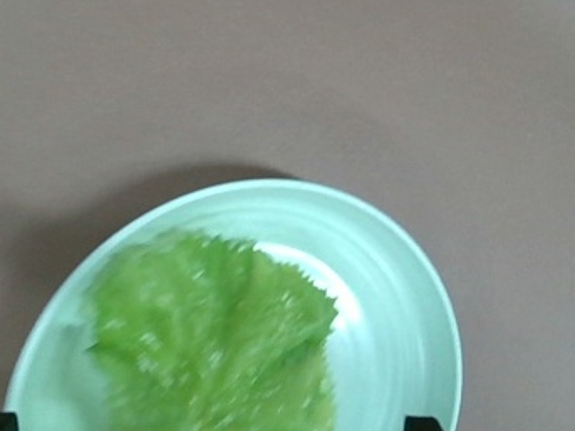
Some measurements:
Along the viewing direction, how far away is the spot at x=346, y=297? Give it in inches. Answer: 11.5 inches
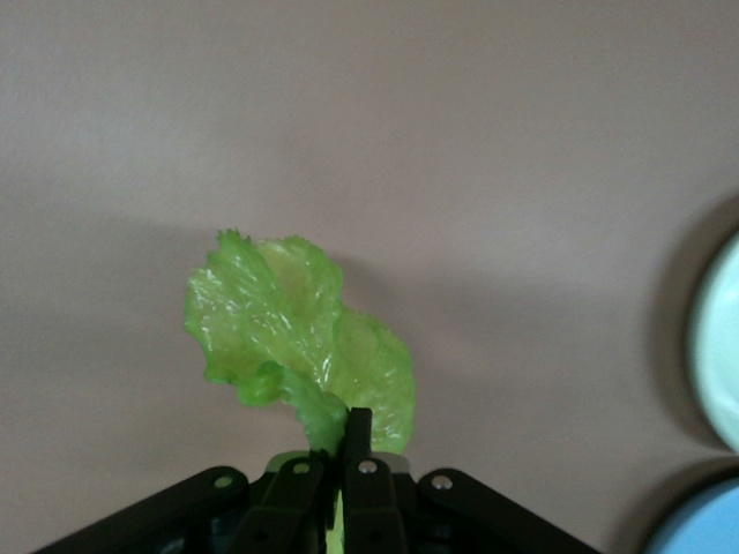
Along the viewing direction, how far away is the spot at x=486, y=526? Give it in inches. Answer: 3.8 inches
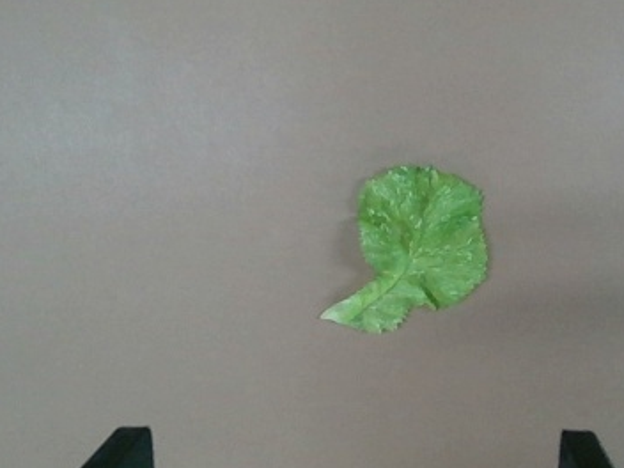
Along the viewing direction, how far away is the spot at x=61, y=45? Give it in inches. Answer: 23.7 inches
